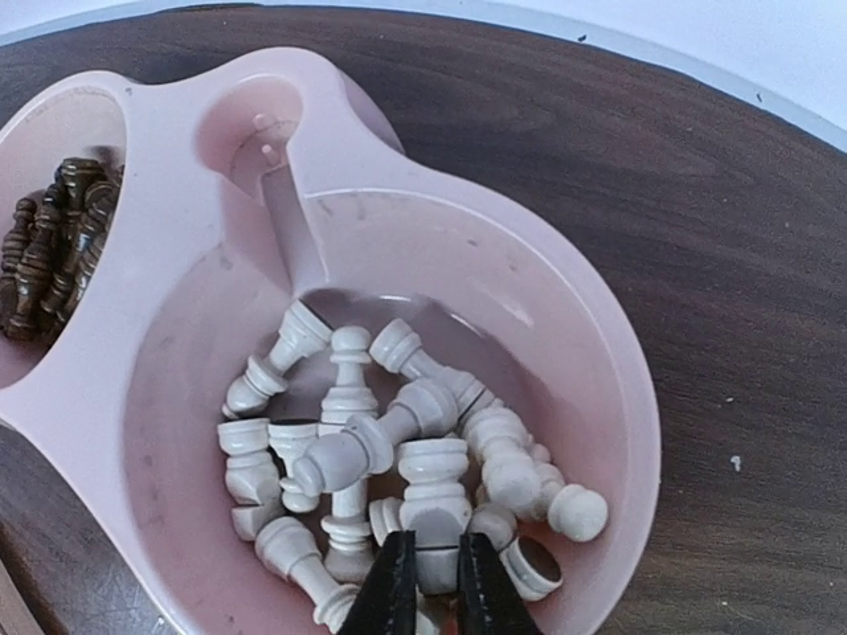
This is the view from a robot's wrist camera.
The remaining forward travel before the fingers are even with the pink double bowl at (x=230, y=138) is 7 cm.
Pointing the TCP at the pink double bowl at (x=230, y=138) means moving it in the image up.
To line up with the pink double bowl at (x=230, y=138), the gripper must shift left.
